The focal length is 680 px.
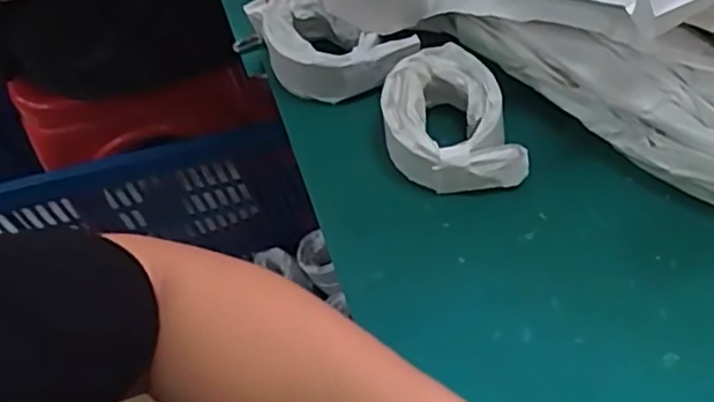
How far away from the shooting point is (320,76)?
0.556 meters

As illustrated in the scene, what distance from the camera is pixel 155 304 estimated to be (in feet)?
1.118

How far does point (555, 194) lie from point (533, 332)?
11.2 cm

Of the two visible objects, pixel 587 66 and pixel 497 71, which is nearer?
pixel 587 66

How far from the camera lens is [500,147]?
18.46 inches

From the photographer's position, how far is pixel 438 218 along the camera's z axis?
1.614 feet

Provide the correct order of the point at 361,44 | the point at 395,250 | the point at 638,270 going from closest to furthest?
the point at 638,270, the point at 395,250, the point at 361,44

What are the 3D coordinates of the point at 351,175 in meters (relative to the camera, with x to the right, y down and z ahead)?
(-0.002, -0.021, 0.550)

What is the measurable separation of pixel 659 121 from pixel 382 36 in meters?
0.232

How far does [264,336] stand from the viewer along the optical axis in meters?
0.329

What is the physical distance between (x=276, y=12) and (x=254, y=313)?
31.9 cm

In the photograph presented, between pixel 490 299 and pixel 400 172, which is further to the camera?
pixel 400 172

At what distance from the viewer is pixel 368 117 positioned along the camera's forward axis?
557mm

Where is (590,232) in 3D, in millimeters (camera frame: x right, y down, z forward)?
(166, 23, 462)

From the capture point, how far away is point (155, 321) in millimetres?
336

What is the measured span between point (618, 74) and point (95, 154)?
0.887 metres

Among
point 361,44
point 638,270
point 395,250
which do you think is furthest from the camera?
point 361,44

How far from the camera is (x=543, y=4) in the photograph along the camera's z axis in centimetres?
48.0

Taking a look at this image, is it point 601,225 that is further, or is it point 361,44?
point 361,44

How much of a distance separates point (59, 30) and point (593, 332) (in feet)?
3.275

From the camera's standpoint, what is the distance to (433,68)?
1.692ft

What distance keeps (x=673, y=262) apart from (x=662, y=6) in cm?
17.5

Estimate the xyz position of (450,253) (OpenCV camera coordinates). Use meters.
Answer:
(0.067, 0.037, 0.474)
